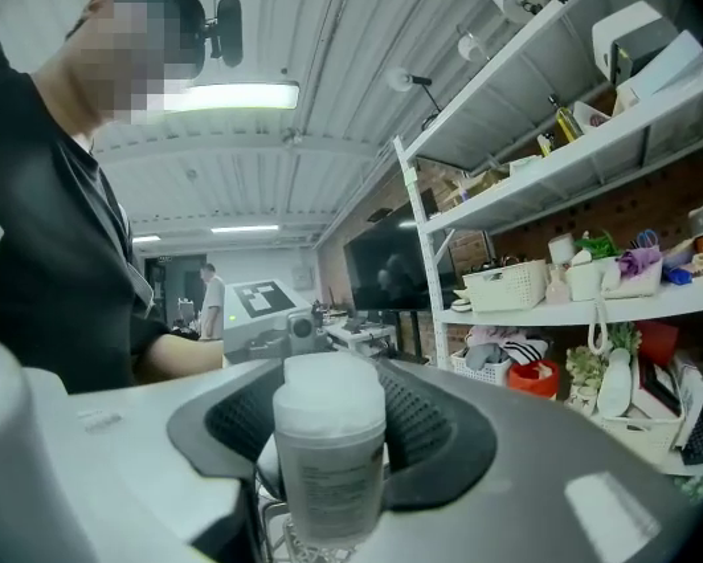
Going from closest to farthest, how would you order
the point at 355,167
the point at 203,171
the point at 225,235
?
the point at 203,171
the point at 355,167
the point at 225,235

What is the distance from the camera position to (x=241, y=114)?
126.1cm

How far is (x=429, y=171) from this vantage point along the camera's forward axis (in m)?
1.538

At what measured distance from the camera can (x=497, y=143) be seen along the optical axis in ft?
2.764

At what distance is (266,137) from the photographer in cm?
157.2

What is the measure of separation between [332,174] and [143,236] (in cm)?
380.7

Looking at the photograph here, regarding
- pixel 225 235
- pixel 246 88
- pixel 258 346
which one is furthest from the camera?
pixel 225 235

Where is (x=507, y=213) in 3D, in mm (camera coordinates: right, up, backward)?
(732, 293, -784)

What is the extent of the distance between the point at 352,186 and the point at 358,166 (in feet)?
1.748

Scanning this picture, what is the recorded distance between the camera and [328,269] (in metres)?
4.515

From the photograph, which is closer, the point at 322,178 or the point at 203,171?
the point at 203,171

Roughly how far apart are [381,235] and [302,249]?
3.737m

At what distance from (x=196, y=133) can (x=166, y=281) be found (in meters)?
4.088

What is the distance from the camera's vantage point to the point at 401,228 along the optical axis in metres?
1.275

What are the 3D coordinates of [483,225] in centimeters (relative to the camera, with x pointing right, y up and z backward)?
(70.3, 27.7, -94.2)

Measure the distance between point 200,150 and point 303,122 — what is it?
1043 mm

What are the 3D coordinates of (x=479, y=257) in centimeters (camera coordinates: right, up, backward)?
(89.0, 14.9, -127.4)

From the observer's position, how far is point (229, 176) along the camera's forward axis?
2.118m

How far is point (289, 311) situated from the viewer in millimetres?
180

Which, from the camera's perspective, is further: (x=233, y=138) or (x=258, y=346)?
(x=233, y=138)

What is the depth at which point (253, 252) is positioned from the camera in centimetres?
441.0

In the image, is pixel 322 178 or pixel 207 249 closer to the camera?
pixel 322 178

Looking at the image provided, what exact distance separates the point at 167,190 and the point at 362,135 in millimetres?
2732
